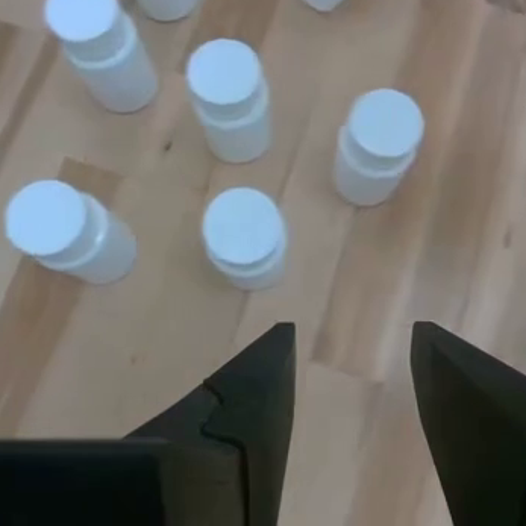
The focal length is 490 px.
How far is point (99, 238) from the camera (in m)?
0.237
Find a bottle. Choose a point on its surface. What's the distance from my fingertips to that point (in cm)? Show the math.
Where the fingertips would meet: at (355, 340), depth ≈ 10.9 cm
Bottle: at (88, 23), depth ≈ 24.0 cm
Ahead = object depth − fingertip depth = 24.0 − 10.9 = 13.1 cm
Right of the fingertips ≈ -11.8 cm
Down from the fingertips ≈ -13.2 cm
Straight-line distance = √(ahead² + right² + down²) = √(13.1² + (-11.8)² + (-13.2)²) = 22.0 cm
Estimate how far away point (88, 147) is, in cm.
30.0
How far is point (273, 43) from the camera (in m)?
0.319
